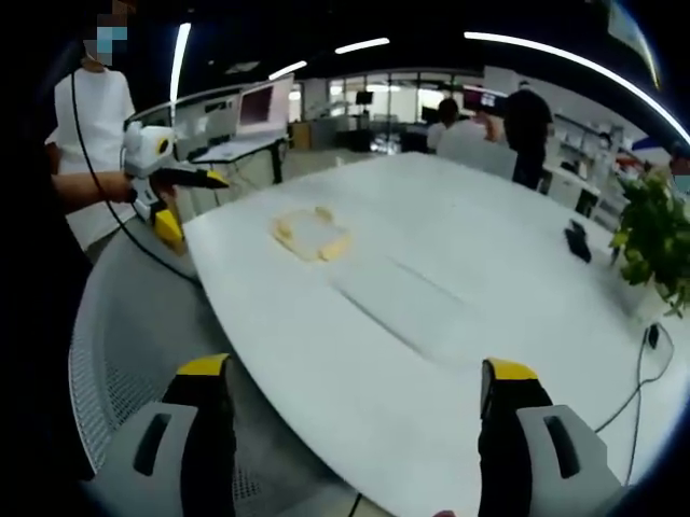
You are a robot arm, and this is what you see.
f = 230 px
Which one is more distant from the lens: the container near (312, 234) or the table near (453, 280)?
container

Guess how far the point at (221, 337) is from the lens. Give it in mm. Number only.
269

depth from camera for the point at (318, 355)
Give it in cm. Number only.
24

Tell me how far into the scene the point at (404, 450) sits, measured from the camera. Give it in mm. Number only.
152

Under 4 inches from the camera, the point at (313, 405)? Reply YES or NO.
NO.

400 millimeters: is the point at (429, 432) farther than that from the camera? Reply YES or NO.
NO.

